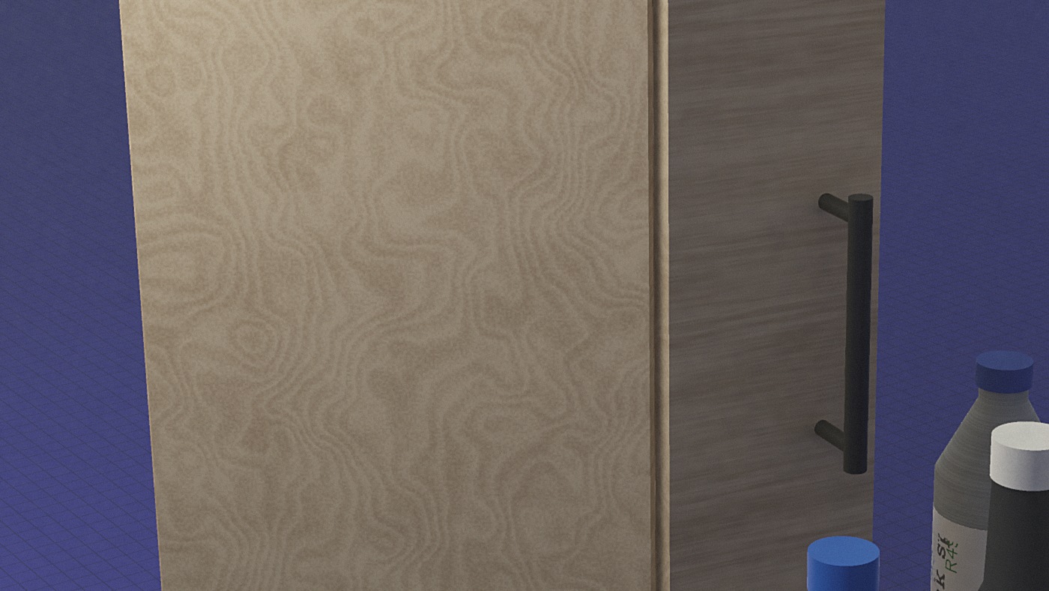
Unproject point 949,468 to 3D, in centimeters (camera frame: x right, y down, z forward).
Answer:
(22.5, 9.1, 139.1)

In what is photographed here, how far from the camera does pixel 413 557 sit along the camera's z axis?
1235 millimetres

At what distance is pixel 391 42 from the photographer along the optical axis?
115.5 cm

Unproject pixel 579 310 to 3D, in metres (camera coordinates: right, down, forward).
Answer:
(0.025, 0.007, 1.181)

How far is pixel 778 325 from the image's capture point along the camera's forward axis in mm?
1198

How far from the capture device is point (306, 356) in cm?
121.0

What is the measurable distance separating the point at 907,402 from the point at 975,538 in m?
0.513

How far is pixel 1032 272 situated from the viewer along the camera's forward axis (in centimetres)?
216.3

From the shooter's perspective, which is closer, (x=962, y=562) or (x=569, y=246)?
(x=569, y=246)

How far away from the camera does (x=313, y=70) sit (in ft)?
3.822

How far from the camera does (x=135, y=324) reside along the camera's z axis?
2.089m

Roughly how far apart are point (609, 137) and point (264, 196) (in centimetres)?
16.0

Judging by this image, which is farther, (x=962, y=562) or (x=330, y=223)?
(x=962, y=562)

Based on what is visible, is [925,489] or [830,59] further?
[925,489]

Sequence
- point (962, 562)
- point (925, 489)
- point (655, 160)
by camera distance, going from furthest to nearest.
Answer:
1. point (925, 489)
2. point (962, 562)
3. point (655, 160)

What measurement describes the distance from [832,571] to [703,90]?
0.217 meters

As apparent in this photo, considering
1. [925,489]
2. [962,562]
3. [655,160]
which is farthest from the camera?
[925,489]

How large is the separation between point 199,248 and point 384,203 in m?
0.090

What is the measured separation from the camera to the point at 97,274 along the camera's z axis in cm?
221.1

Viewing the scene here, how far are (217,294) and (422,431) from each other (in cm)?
11.3

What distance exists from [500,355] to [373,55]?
148 millimetres

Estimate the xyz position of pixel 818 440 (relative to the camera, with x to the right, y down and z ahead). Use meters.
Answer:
(0.137, 0.068, 1.226)

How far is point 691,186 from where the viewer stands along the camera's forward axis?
1.158 meters
